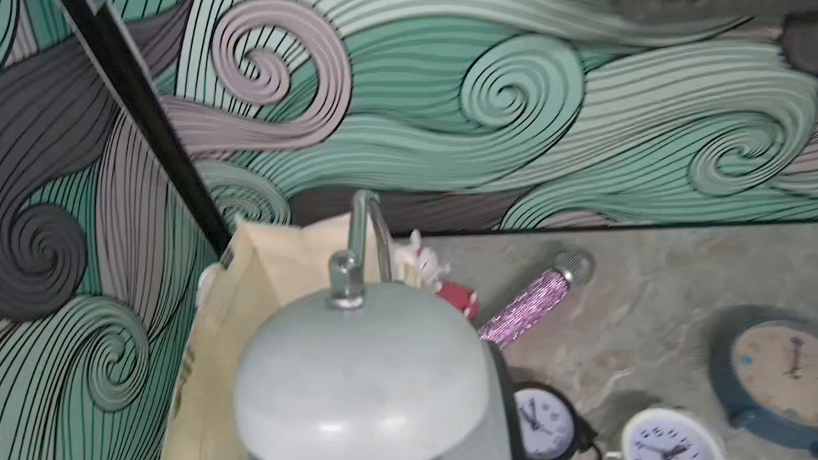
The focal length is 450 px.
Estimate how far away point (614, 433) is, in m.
0.48
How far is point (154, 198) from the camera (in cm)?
60.2
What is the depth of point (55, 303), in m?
0.45
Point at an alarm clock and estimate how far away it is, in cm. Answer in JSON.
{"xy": [795, 381], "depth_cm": 45.0}
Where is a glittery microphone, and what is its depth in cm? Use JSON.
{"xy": [569, 274], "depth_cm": 54.6}
